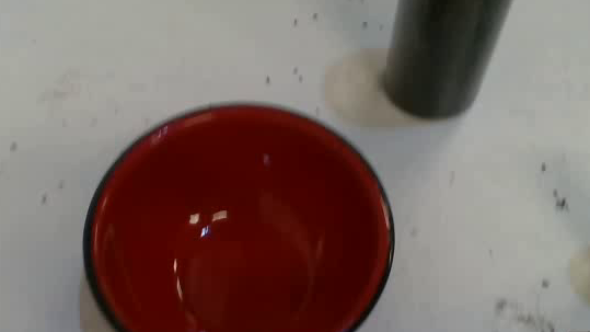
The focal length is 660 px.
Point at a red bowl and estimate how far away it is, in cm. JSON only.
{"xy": [236, 235], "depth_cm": 39.9}
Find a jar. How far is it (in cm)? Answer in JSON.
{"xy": [446, 44], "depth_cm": 38.1}
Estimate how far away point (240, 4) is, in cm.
49.0
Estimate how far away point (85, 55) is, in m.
0.468
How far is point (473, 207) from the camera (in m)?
0.410
